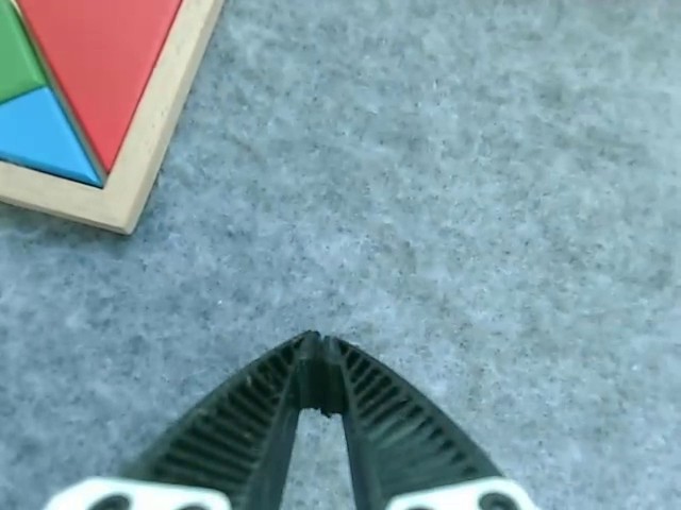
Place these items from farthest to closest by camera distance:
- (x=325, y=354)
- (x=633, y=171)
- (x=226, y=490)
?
(x=633, y=171) → (x=325, y=354) → (x=226, y=490)

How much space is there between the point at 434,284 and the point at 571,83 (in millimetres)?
93

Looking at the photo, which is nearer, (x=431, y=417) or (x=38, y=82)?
(x=431, y=417)

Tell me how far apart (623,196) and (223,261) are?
0.137 m

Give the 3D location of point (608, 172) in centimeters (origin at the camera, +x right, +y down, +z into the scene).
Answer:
(9.0, -2.9, 17.0)

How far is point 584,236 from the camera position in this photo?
16.3 centimetres

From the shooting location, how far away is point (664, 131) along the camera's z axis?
0.579 feet

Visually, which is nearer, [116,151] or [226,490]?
[226,490]

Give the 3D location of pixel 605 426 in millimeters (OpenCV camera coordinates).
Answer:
(79, 53, 150)

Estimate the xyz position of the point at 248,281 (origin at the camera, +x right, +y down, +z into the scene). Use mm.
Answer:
(-32, 8, 146)

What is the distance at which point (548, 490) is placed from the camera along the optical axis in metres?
0.144

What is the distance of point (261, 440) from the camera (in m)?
0.089

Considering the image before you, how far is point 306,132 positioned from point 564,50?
102mm

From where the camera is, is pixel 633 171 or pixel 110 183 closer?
pixel 110 183

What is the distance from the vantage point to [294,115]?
16.1 centimetres

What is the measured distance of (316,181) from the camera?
0.514 feet

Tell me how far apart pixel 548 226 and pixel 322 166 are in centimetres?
7.9

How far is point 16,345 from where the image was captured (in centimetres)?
13.4

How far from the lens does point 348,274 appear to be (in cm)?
15.1

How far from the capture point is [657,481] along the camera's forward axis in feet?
0.483

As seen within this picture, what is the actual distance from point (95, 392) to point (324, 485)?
0.069m

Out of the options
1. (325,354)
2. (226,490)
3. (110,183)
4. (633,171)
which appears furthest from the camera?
(633,171)

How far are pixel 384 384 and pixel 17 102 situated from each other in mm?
133
